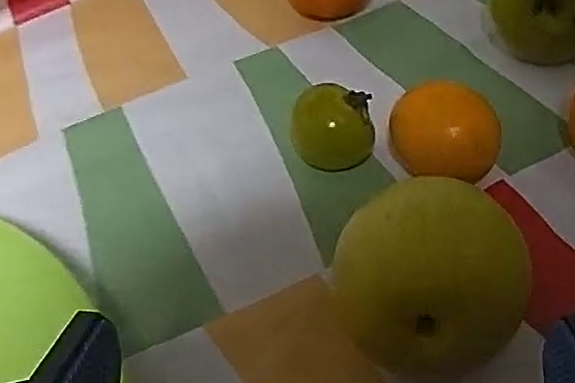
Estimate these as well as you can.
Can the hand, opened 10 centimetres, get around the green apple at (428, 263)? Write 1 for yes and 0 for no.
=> 1
